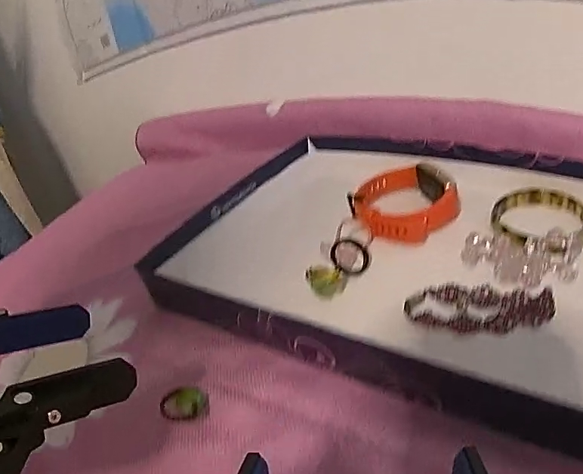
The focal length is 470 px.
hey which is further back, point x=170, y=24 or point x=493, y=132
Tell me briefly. Point x=170, y=24.
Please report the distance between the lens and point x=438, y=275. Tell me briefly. Estimated at 23.4 cm.
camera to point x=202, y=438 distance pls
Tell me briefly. Its depth is about 18.9 cm.
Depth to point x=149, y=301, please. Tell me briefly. I'd say 29.7 cm.
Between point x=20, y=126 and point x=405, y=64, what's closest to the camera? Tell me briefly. point x=405, y=64
